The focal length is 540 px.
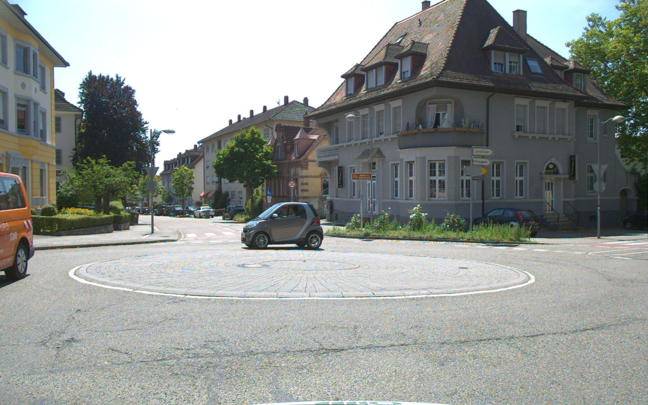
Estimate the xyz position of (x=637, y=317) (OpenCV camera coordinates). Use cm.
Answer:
(410, 150, 724)

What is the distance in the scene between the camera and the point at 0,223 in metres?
9.18

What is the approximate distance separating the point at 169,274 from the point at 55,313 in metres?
3.58

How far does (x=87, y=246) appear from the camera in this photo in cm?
1914

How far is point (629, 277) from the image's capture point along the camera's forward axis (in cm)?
1141

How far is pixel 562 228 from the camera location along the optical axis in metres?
34.6

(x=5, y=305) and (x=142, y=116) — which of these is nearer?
(x=5, y=305)

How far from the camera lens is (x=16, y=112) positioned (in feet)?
105

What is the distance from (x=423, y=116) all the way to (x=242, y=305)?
89.8 feet

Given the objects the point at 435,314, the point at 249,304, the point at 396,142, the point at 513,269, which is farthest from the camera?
the point at 396,142

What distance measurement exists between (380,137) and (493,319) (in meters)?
30.0

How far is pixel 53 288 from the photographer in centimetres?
902

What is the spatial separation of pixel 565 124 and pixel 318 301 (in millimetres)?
33458

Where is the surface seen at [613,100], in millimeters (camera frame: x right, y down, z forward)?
(21198, -7034, 40680)

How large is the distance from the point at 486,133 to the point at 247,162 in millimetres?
30016

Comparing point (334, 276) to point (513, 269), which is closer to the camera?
point (334, 276)

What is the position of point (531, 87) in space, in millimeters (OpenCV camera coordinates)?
(12639, -6677, 34123)

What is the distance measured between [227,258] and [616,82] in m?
40.3

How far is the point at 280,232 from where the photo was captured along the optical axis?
18414 mm

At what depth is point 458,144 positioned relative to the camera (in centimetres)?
3120

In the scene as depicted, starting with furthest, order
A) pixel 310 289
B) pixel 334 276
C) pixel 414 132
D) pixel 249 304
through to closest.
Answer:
1. pixel 414 132
2. pixel 334 276
3. pixel 310 289
4. pixel 249 304

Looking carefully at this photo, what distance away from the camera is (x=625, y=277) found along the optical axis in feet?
37.5

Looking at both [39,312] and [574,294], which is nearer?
[39,312]
